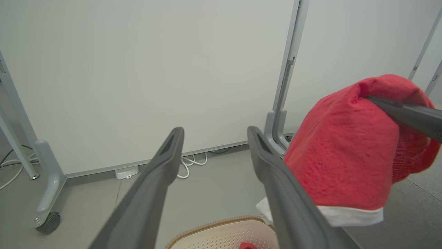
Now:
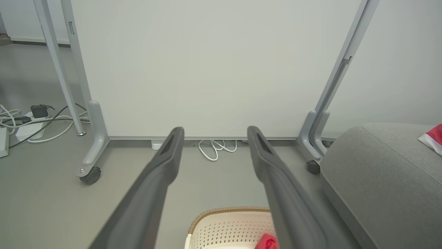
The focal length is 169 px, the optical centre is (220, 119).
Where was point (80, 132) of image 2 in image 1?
[33, 176]
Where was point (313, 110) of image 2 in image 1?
[271, 110]
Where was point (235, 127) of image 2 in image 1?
[203, 138]
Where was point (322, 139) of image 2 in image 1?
[285, 135]
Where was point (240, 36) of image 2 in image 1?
[188, 52]
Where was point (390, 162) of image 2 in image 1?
hidden
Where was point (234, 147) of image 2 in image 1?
[205, 159]
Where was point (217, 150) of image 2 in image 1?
[187, 166]
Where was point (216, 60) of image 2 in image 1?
[168, 78]
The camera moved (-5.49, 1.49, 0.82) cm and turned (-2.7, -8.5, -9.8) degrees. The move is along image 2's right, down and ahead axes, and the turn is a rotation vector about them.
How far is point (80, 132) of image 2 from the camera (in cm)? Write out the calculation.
Match in image 1: (33, 176)
Lens distortion: too large to triangulate
Depth ~ 81.9 cm
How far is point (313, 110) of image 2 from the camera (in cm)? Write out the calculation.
Match in image 1: (271, 110)
Lens distortion: small
Without the rotation = (271, 110) rotated by (2.7, 8.5, 9.8) degrees = (301, 113)
Parallax in x = 301 - 313 = -12 px
Pixels from centre = 301 - 220 = 81 px
Depth = (focal length * move right - pixels from centre * move ahead) / parallax = (169 * (-5.49) - 81 * 0.82) / (-12) = (-927.81 - 66.42) / (-12) = -994.23 / (-12) = 82.9 cm
